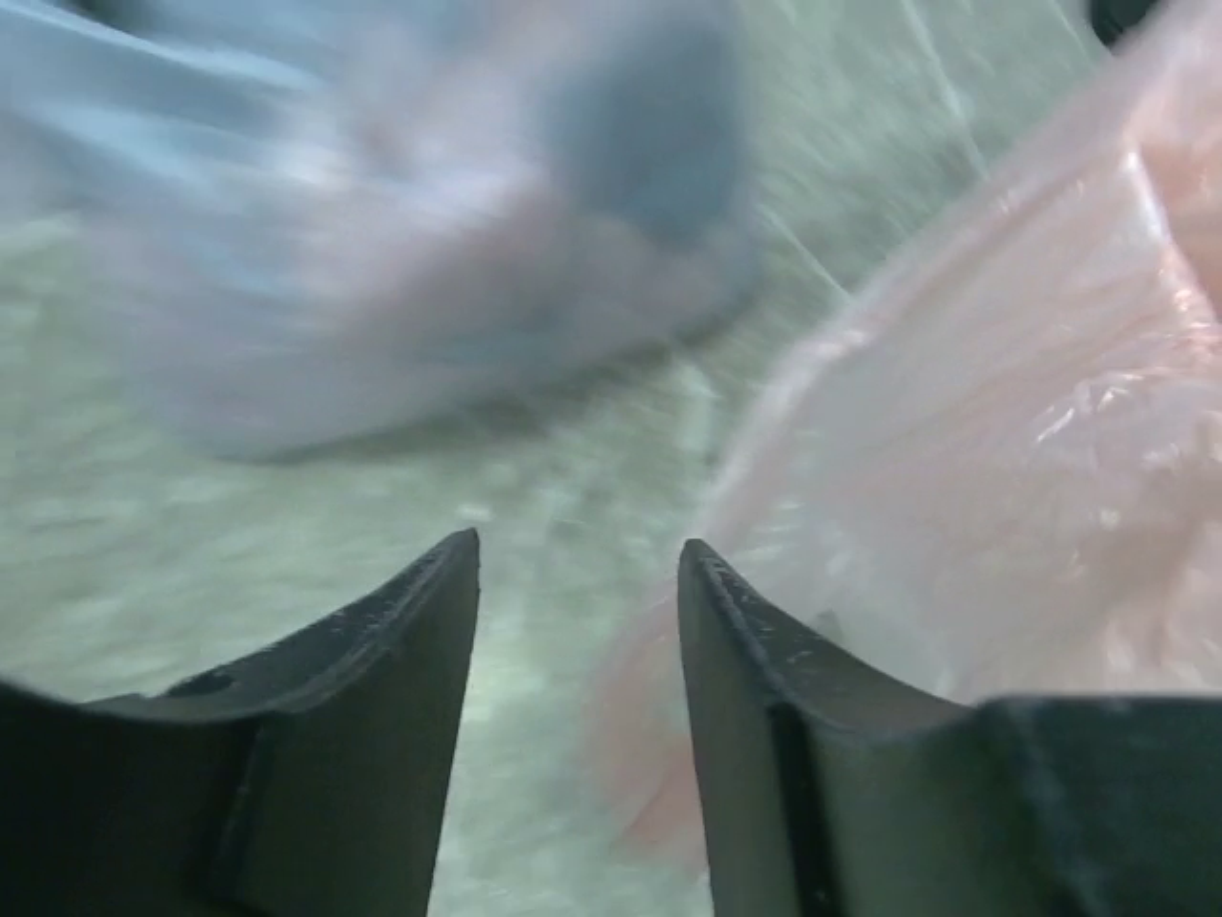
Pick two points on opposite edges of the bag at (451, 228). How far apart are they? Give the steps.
True size ≈ 29.0 cm
Edges: (84, 228), (751, 228)
Size in pixels = 751 - 84 = 667 px
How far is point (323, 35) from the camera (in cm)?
21.3
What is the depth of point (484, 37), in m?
0.229
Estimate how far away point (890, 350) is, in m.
0.178
